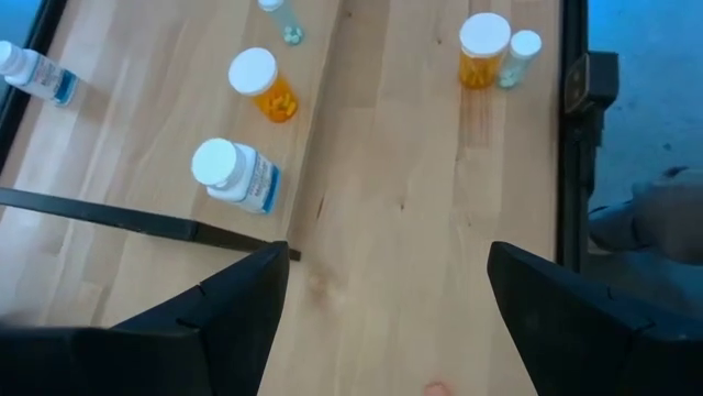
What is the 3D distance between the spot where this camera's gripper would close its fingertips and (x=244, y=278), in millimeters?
46

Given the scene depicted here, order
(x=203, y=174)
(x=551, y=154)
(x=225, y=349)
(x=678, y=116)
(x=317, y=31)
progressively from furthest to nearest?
(x=678, y=116)
(x=317, y=31)
(x=551, y=154)
(x=203, y=174)
(x=225, y=349)

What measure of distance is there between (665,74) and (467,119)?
119.8 cm

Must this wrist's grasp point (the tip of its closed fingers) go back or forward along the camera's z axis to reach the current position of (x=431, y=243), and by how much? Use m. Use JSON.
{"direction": "forward", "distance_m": 0.247}

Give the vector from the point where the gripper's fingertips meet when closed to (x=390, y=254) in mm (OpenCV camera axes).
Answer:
(26, 35, 252)

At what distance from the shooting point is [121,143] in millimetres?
468

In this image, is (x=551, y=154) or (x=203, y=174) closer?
(x=203, y=174)

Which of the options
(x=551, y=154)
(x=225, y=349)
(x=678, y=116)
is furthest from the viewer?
(x=678, y=116)

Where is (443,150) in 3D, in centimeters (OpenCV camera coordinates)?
(9.4, -5.5, 37.7)

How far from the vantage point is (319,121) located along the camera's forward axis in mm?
415

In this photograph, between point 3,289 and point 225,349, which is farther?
point 3,289

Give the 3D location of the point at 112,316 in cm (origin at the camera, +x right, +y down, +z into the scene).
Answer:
(-28.1, 13.3, 40.9)

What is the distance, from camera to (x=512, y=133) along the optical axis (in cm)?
36.8

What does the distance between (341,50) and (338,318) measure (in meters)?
0.31

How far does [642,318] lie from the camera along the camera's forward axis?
0.06m

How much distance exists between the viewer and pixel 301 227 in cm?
38.8

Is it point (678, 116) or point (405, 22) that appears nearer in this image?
point (405, 22)

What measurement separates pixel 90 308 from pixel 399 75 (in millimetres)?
455

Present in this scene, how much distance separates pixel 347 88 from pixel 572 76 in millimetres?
233

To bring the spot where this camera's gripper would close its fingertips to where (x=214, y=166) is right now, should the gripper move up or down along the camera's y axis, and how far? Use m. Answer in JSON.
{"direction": "up", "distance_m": 0.046}

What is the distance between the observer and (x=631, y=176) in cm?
107.4

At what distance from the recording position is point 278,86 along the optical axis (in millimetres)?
327

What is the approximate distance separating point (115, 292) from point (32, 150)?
26.3cm

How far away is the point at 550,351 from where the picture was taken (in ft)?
0.25

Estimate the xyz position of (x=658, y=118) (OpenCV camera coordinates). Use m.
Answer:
(0.954, -0.261, 1.103)

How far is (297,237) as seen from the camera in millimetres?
386

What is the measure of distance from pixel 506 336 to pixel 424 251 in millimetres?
106
